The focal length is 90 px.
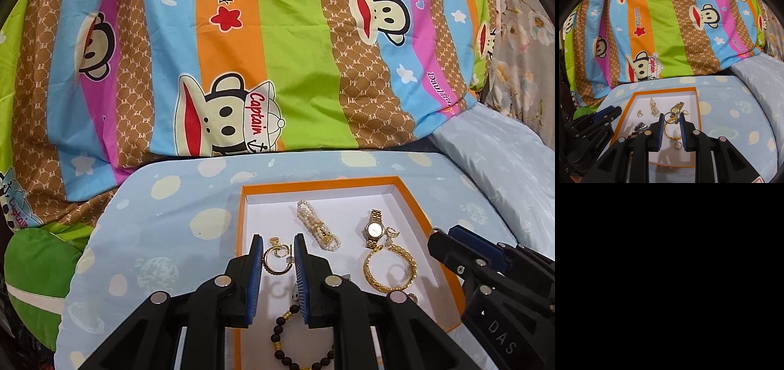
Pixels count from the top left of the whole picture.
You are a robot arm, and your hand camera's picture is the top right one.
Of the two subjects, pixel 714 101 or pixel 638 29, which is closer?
pixel 714 101

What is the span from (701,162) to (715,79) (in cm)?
31.9

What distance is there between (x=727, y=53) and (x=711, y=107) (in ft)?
1.01

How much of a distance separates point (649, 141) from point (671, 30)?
1.571ft

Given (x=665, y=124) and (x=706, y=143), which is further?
(x=665, y=124)

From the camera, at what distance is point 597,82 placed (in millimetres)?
436

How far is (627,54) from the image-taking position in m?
0.38

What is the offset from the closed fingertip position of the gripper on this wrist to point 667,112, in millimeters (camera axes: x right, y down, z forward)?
(-14, 12, 106)

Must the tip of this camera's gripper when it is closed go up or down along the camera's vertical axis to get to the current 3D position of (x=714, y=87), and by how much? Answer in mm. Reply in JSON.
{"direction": "up", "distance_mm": 62}

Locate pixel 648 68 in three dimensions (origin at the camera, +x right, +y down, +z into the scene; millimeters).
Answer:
(-122, -135, 423)

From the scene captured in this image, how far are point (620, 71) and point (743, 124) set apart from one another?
609mm

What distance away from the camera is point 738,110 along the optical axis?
186mm

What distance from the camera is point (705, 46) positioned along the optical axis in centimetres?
36.5

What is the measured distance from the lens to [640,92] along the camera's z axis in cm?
28.3

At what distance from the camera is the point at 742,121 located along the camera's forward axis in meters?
0.16

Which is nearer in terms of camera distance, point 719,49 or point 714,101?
point 714,101

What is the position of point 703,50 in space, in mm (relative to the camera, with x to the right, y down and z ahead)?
(158, -220, 372)

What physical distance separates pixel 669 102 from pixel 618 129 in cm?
17.1

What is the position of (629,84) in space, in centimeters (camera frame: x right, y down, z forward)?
(-21.1, -5.2, 39.8)

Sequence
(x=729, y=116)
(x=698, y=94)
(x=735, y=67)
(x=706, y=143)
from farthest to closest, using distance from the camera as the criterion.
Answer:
(x=735, y=67) → (x=698, y=94) → (x=729, y=116) → (x=706, y=143)

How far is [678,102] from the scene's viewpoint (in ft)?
0.83

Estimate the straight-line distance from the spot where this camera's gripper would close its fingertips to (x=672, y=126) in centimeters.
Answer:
8.2

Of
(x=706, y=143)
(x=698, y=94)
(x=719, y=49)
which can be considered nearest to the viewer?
(x=706, y=143)

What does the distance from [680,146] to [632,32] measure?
54.9cm

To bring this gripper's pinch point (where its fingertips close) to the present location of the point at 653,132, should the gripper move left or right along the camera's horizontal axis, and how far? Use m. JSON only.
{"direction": "left", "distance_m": 0.020}

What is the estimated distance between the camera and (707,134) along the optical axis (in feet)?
0.55

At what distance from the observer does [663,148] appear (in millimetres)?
162
